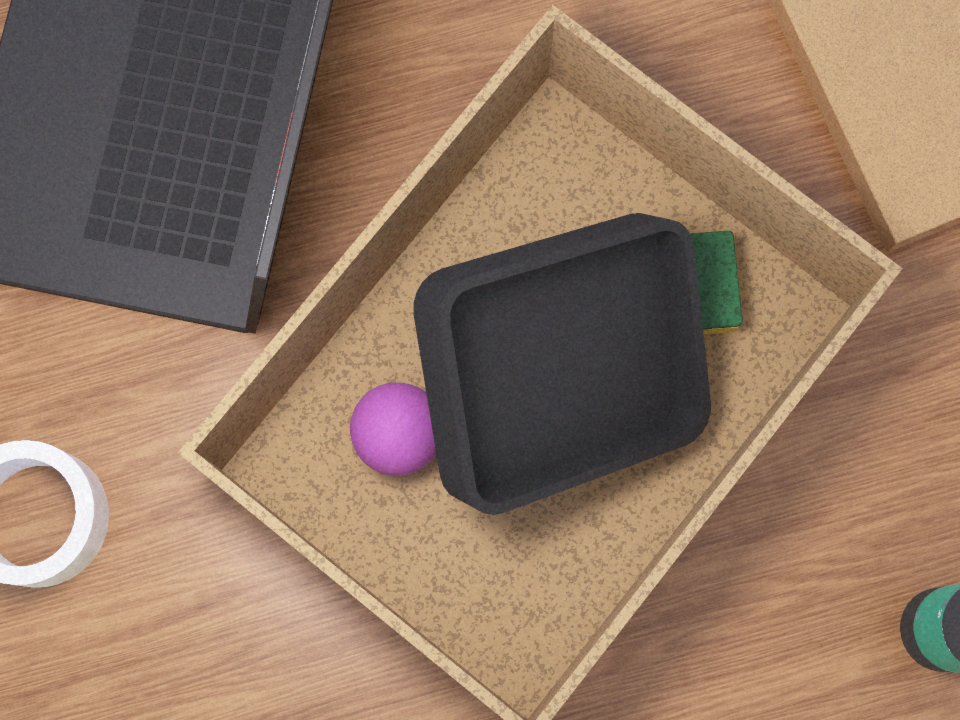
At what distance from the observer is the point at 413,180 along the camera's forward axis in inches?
45.32

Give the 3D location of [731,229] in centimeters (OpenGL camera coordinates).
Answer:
(18.8, 9.7, -126.4)

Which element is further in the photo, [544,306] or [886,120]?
[886,120]

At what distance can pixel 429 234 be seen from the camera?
1.265 meters

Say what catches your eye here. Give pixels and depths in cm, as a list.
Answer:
- tray [563, 360]: 117.6 cm

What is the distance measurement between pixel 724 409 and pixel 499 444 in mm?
185

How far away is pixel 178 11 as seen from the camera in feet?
4.220

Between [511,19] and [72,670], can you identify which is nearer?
[72,670]

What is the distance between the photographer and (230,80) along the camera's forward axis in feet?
4.188

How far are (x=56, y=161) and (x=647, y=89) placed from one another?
1.464ft

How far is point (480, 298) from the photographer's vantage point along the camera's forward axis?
1132mm

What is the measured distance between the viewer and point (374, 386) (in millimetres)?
1245

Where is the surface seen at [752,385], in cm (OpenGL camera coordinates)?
(20.0, -1.9, -124.4)

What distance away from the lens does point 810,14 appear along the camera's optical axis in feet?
4.147

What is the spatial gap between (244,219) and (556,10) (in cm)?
28.0

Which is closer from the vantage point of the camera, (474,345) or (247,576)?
(474,345)

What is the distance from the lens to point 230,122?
4.169 ft

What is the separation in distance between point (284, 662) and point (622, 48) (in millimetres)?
524
